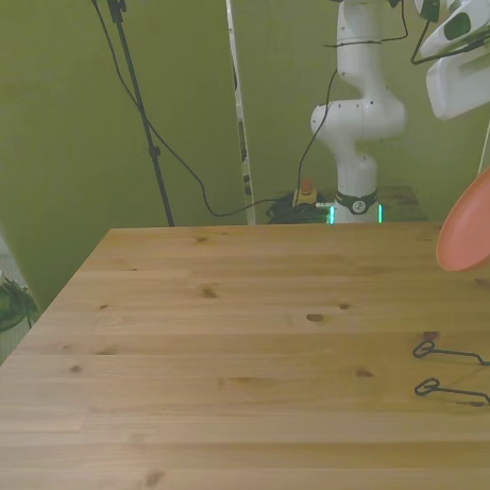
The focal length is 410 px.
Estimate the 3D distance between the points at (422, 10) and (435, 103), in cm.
16.1
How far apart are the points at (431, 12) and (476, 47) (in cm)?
12.2
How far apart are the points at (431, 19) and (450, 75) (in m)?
0.150
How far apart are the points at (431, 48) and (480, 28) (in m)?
0.056
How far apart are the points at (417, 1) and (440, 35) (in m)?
0.149
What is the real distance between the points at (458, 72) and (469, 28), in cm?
4.7
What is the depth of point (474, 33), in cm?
48.3
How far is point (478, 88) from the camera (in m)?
0.496
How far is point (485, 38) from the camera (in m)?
0.487
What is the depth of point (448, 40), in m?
0.474
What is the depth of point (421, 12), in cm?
57.2
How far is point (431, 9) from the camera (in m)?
0.555
